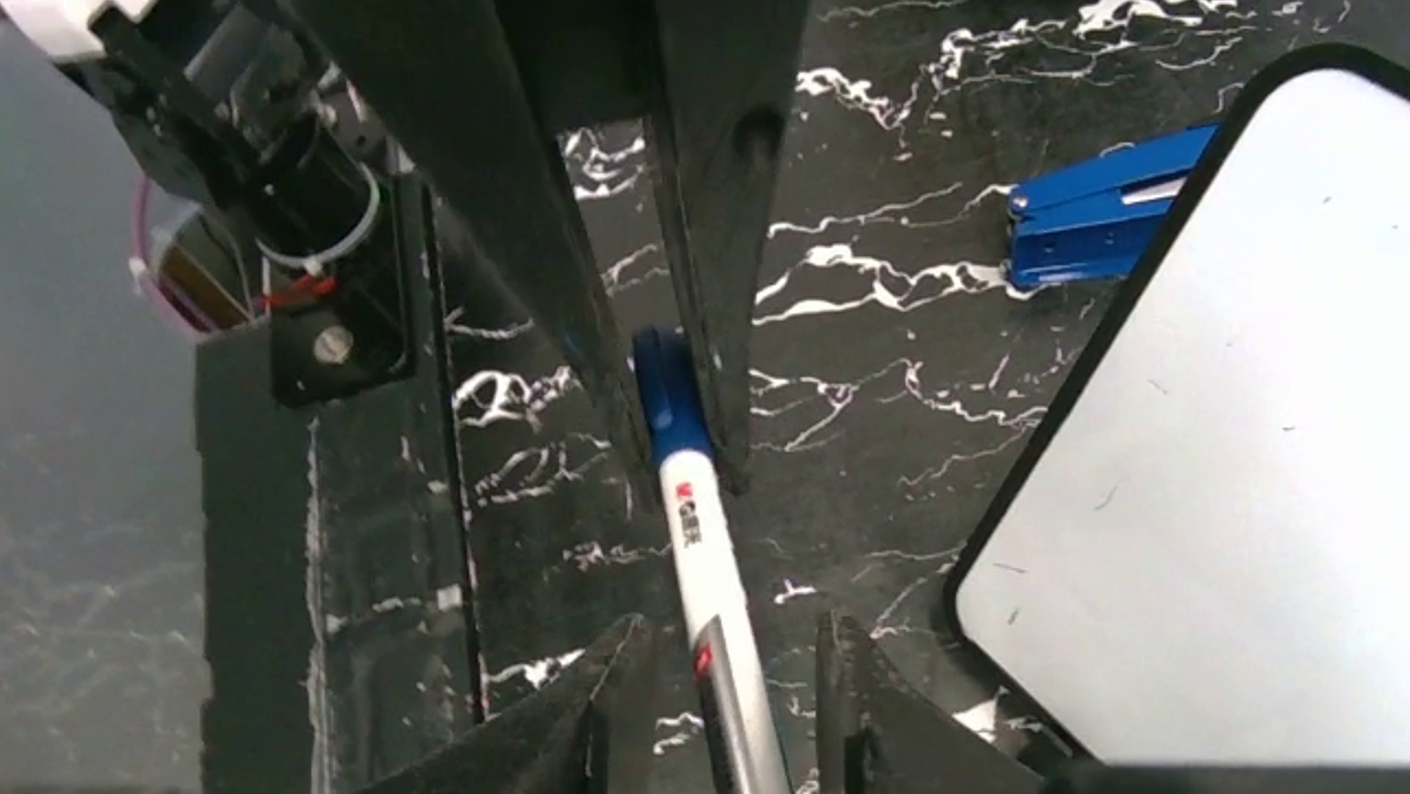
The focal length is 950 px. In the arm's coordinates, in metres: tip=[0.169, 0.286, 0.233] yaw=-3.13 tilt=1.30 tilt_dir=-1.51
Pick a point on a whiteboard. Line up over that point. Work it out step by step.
Whiteboard: pixel (1338, 551)
Spot straight below the gripper: (732, 635)
Offset right in the image ≈ 0.134 m
Offset up in the image ≈ 0.043 m
Image right, in the arm's axes = (cos(yaw), sin(yaw)) = (cos(-3.13), sin(-3.13)) = (-1.000, -0.012)
Image up, in the arm's axes = (-sin(yaw), cos(yaw)) = (0.012, -1.000)
Move = offset right × image right + offset up × image up = 0.134 × (-1.000, -0.012) + 0.043 × (0.012, -1.000) = (-0.133, -0.045) m
New position = tip + move = (0.169, 0.286) + (-0.133, -0.045) = (0.036, 0.241) m
Distance to move = √((-0.133)² + (-0.045)²) = 0.140 m
Lined up before the move (within 0.02 m)? 0.140 ≥ 0.02, so no
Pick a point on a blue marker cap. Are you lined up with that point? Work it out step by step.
Blue marker cap: pixel (661, 349)
Spot straight below the gripper: (732, 635)
Offset right in the image ≈ -0.016 m
Offset up in the image ≈ 0.060 m
Image right, in the arm's axes = (cos(yaw), sin(yaw)) = (cos(-3.13), sin(-3.13)) = (-1.000, -0.012)
Image up, in the arm's axes = (-sin(yaw), cos(yaw)) = (0.012, -1.000)
Move = offset right × image right + offset up × image up = -0.016 × (-1.000, -0.012) + 0.060 × (0.012, -1.000) = (0.017, -0.060) m
New position = tip + move = (0.169, 0.286) + (0.017, -0.060) = (0.186, 0.226) m
Distance to move = √(0.017² + (-0.060)²) = 0.062 m
Lined up (within 0.02 m)? 0.062 ≥ 0.02, so no
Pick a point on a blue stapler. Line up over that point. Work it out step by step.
Blue stapler: pixel (1086, 211)
Spot straight below the gripper: (732, 635)
Offset right in the image ≈ 0.107 m
Offset up in the image ≈ 0.229 m
Image right, in the arm's axes = (cos(yaw), sin(yaw)) = (cos(-3.13), sin(-3.13)) = (-1.000, -0.012)
Image up, in the arm's axes = (-sin(yaw), cos(yaw)) = (0.012, -1.000)
Move = offset right × image right + offset up × image up = 0.107 × (-1.000, -0.012) + 0.229 × (0.012, -1.000) = (-0.104, -0.230) m
New position = tip + move = (0.169, 0.286) + (-0.104, -0.230) = (0.065, 0.056) m
Distance to move = √((-0.104)² + (-0.230)²) = 0.252 m
Lined up before the move (within 0.02 m)? 0.252 ≥ 0.02, so no
